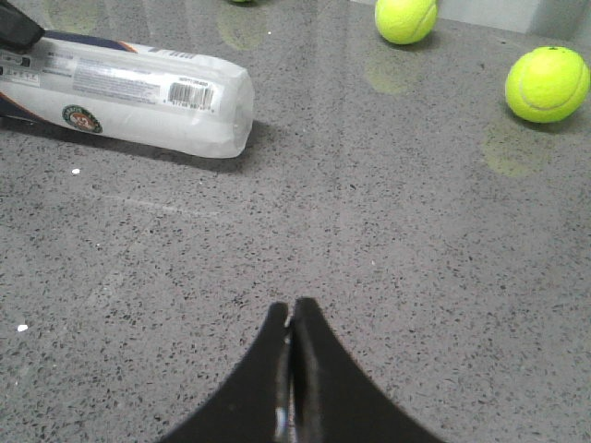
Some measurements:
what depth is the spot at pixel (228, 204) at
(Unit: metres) 0.333m or so.
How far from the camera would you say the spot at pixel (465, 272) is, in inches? The camera is 11.8in from the spot at pixel (465, 272).
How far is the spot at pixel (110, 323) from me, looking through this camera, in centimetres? About 26.0cm from the camera.
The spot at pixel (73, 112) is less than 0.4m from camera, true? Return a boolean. true
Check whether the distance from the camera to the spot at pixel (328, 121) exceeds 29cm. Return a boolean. true
